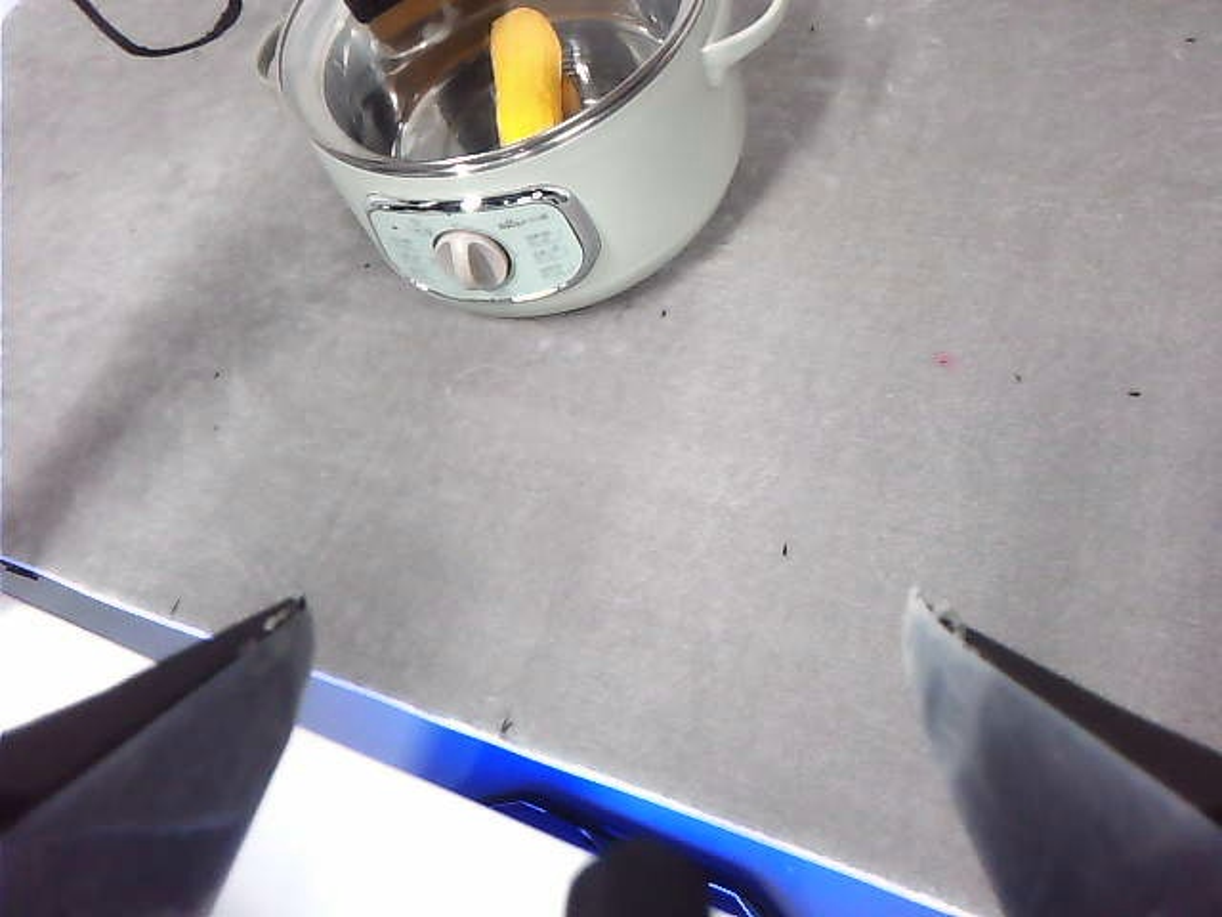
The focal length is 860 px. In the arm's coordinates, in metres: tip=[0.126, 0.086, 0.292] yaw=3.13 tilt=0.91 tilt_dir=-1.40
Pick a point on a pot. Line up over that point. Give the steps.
Pot: pixel (545, 224)
Spot straight below the gripper: (764, 830)
Gap right in the image ≈ -0.083 m
Gap up in the image ≈ 0.270 m
Image right, in the arm's axes = (cos(yaw), sin(yaw)) = (cos(3.13), sin(3.13)) = (-1.000, 0.012)
Image up, in the arm's axes = (-sin(yaw), cos(yaw)) = (-0.012, -1.000)
Move = gap right * image right + gap up * image up = -0.083 * (-1.000, 0.012) + 0.270 * (-0.012, -1.000) = (0.080, -0.271) m
Target = tip + move = (0.126, 0.086) + (0.080, -0.271) = (0.206, -0.185) m
Length of the move = sqrt(0.080^2 + (-0.271)^2) = 0.283 m
Lined up already (within 0.02 m)? 0.283 >= 0.02, so no
